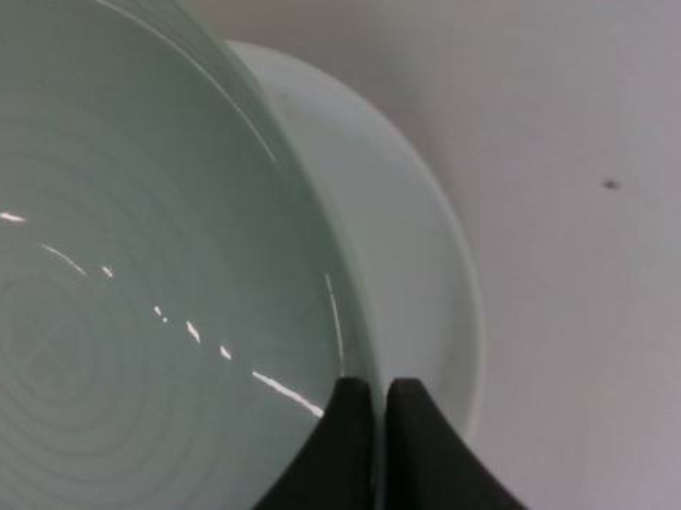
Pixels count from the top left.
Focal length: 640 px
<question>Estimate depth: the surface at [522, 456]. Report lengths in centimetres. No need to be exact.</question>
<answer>21 cm</answer>
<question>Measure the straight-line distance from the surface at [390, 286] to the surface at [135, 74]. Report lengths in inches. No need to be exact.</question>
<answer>4 in</answer>
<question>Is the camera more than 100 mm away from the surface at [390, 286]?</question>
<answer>yes</answer>
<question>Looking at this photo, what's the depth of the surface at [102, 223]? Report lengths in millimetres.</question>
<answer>153 mm</answer>
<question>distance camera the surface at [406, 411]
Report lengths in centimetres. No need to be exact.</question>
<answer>10 cm</answer>
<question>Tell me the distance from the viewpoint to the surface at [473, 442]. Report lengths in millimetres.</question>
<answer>217 mm</answer>
